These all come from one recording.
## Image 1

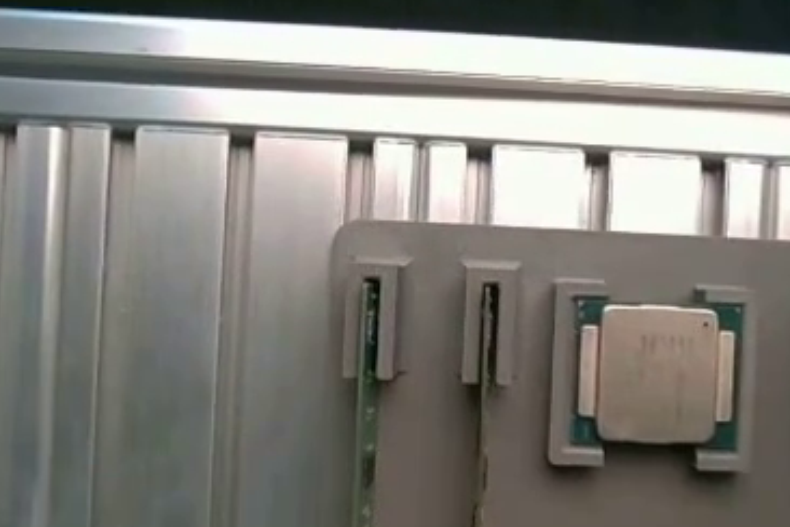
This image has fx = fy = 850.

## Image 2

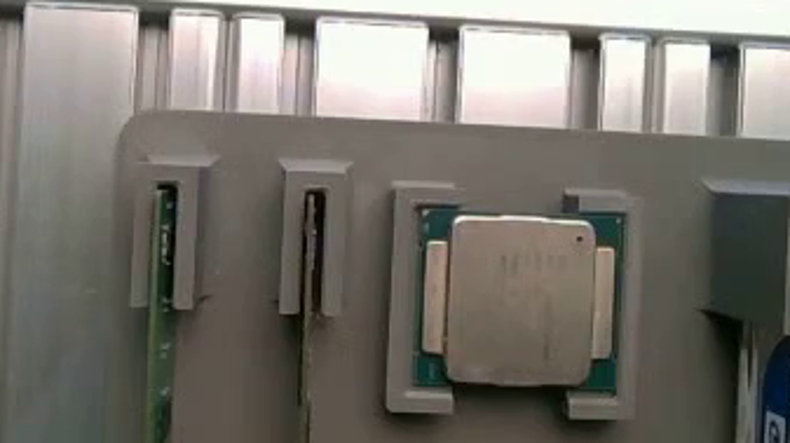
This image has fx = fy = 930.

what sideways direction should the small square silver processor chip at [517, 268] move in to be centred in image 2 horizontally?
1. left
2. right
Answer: 1
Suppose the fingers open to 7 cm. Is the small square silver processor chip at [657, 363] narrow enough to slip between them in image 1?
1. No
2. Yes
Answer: 2
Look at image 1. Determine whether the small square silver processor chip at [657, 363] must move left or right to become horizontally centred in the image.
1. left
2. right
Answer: 1
